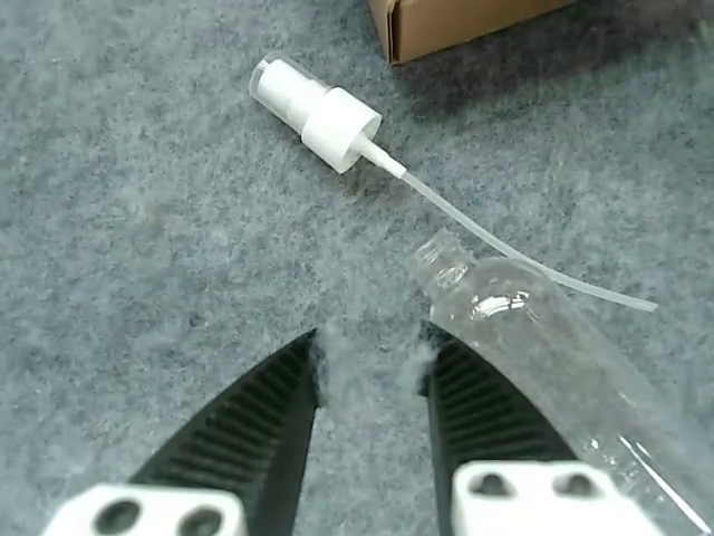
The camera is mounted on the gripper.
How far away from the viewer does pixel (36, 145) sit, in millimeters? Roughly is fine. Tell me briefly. Roughly 182 millimeters.
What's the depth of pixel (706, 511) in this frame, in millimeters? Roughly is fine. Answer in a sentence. It's 166 millimeters away.
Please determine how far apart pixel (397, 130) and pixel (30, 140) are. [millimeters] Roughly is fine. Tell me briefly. About 132 millimeters, straight-line.
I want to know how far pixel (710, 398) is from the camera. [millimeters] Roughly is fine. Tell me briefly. Estimated at 167 millimeters.
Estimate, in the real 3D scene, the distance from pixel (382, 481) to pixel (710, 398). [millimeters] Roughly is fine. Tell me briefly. About 113 millimeters.
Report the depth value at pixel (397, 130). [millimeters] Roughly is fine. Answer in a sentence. It's about 174 millimeters away.
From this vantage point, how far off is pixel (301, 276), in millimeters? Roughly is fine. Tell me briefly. Approximately 176 millimeters.
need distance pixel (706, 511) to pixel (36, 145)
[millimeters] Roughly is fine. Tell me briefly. Looks like 264 millimeters.
